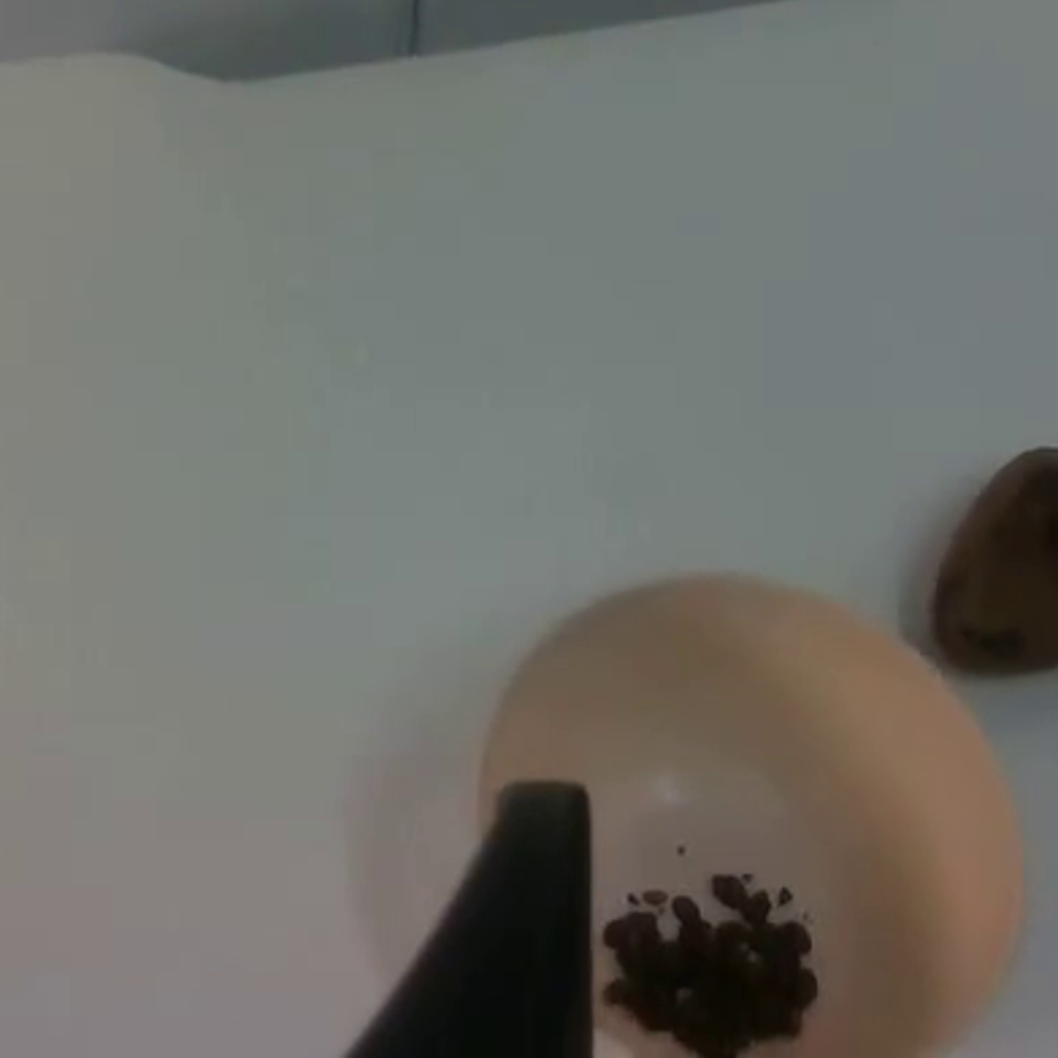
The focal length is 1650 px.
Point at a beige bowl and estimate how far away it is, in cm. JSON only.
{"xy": [748, 731], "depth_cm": 50.6}
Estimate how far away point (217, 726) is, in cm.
50.0
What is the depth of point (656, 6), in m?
0.774
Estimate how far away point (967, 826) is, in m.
0.454
